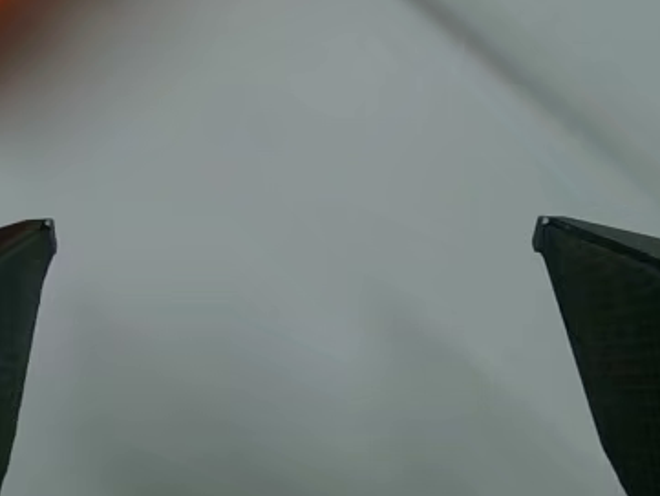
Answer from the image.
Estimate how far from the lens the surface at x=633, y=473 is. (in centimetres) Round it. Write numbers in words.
nine centimetres
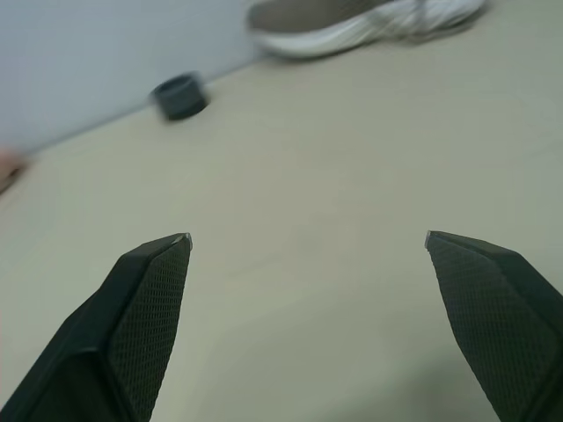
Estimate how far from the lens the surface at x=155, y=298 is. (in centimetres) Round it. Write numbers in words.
seven centimetres
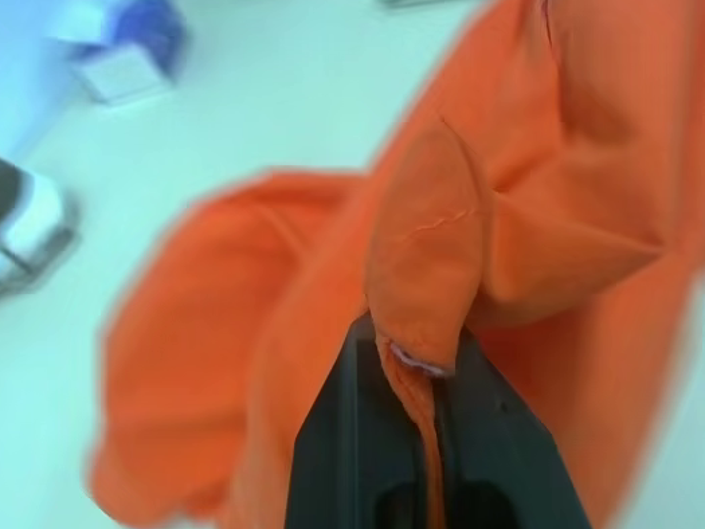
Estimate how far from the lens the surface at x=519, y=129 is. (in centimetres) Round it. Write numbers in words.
twelve centimetres
